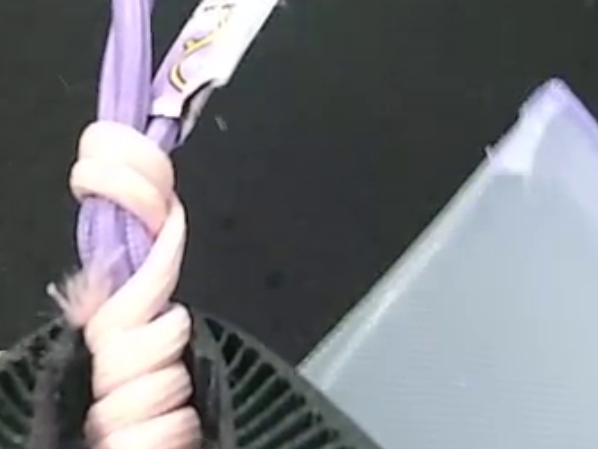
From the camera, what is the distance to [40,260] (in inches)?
10.55

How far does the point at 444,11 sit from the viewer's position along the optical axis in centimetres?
36.1

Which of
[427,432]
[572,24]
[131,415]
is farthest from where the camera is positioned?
[572,24]

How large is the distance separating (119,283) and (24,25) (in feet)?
0.805

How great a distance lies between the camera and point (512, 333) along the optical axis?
0.281m

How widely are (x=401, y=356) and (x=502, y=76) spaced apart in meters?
0.137

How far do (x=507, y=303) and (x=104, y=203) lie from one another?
197mm

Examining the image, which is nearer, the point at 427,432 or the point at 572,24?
the point at 427,432

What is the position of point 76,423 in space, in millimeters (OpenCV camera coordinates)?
(-32, 28, 113)

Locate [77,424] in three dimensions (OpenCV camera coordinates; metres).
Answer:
(-0.032, 0.029, 0.114)

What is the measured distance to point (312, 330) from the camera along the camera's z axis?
0.267m

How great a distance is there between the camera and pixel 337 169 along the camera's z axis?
30.4 cm

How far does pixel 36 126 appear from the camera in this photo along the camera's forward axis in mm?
301

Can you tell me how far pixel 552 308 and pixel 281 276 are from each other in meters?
0.093

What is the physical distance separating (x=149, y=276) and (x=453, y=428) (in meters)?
0.165

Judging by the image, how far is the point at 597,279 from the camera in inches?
11.77

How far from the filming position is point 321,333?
267mm

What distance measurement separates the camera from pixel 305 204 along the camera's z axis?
0.293 m

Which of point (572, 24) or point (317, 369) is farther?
point (572, 24)

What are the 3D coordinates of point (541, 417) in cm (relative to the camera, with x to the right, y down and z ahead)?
(7.5, 6.0, 26.5)

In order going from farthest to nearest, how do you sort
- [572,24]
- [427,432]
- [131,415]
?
[572,24] > [427,432] > [131,415]

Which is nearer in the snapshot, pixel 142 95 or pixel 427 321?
pixel 142 95

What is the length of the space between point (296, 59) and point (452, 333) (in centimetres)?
12.9
